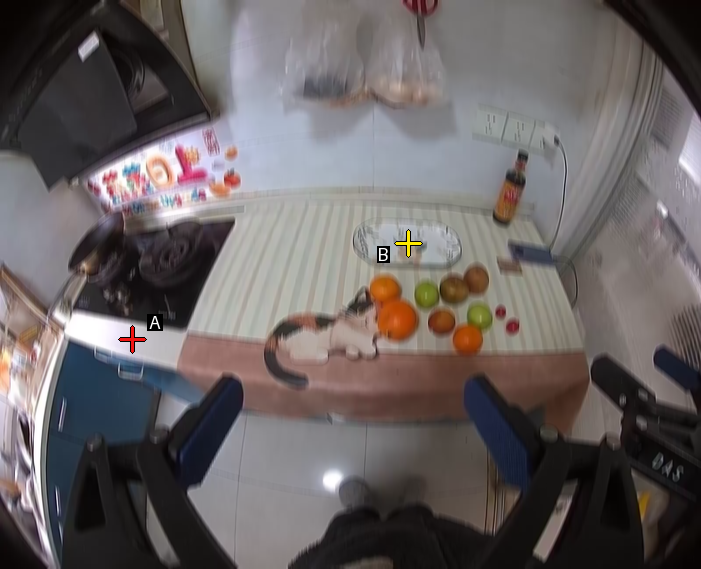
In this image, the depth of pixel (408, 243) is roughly 26.6 inches.
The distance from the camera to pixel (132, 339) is 21.7 inches.
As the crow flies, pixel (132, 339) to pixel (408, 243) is 31.5 inches.
